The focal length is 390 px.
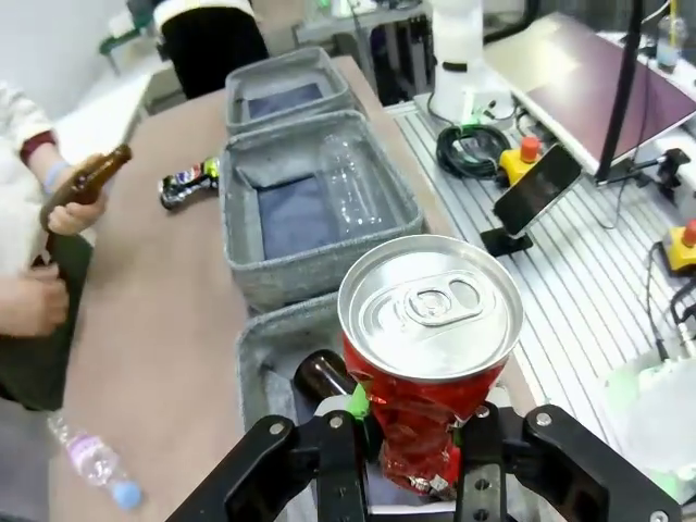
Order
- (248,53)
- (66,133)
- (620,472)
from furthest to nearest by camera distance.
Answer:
1. (248,53)
2. (66,133)
3. (620,472)

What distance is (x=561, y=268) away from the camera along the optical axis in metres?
0.601

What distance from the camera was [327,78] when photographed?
803 mm

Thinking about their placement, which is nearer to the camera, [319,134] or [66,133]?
[319,134]

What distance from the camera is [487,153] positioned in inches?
30.71

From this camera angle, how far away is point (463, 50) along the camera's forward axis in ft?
2.384

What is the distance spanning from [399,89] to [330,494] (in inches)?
91.13

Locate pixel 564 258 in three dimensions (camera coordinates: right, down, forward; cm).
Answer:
(37.3, -1.6, 61.1)

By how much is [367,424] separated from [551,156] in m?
0.582

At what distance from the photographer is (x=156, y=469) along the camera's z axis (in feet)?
1.210

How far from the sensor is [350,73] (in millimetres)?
850

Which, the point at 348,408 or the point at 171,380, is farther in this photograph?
the point at 171,380

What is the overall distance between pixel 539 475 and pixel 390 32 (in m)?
2.440

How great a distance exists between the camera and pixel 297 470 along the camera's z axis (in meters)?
0.109

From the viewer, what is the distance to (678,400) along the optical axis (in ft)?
1.069

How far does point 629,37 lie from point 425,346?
1.768 feet

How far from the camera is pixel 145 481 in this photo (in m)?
0.360

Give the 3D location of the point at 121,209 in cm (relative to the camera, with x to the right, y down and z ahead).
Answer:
(-44.5, -11.3, 67.8)

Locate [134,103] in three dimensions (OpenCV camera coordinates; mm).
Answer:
(-700, -534, 1080)

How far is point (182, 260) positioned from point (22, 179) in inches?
13.01

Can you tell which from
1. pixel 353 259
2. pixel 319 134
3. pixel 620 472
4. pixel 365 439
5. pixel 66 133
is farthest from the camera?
pixel 66 133

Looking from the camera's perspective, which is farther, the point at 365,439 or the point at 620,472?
the point at 365,439

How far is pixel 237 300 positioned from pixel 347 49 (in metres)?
1.947
